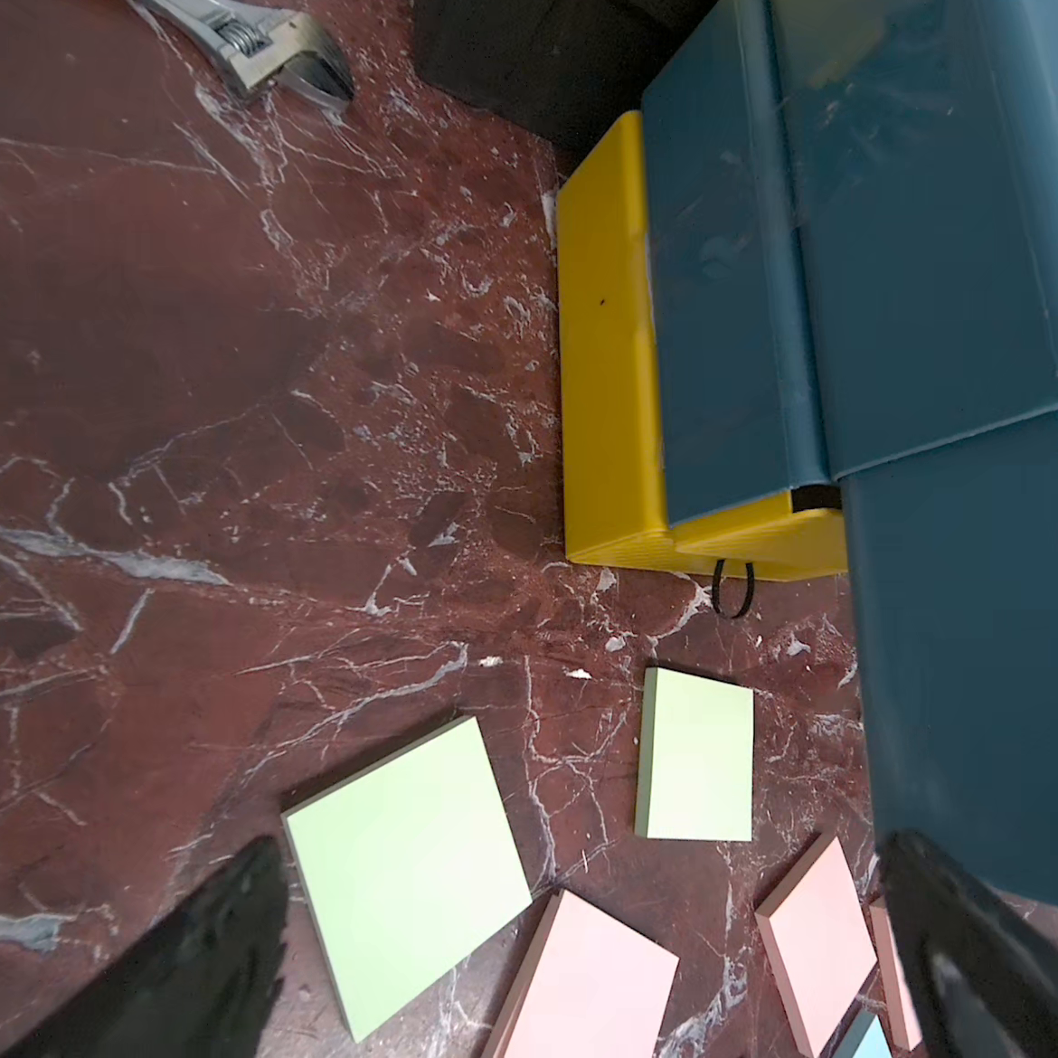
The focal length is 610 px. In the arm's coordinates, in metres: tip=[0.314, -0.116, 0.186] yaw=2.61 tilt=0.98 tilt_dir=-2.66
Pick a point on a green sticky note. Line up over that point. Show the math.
Green sticky note: at (402, 841)
Going straight down, the gripper lands at: (299, 781)
Gap right in the picture ≈ 0.037 m
Gap up in the picture ≈ -0.021 m
Picture right, in the arm's axes = (cos(yaw), sin(yaw)) = (cos(2.61), sin(2.61)) = (-0.862, 0.507)
Picture up, in the arm's axes = (-sin(yaw), cos(yaw)) = (-0.507, -0.862)
Move = gap right × picture right + gap up × picture up = 0.037 × (-0.862, 0.507) + (-0.021) × (-0.507, -0.862) = (-0.021, 0.037) m
Target = tip + move = (0.314, -0.116) + (-0.021, 0.037) = (0.293, -0.079) m
Distance to move = √((-0.021)² + 0.037²) = 0.043 m
Lined up already (within 0.02 m)? 0.043 ≥ 0.02, so no
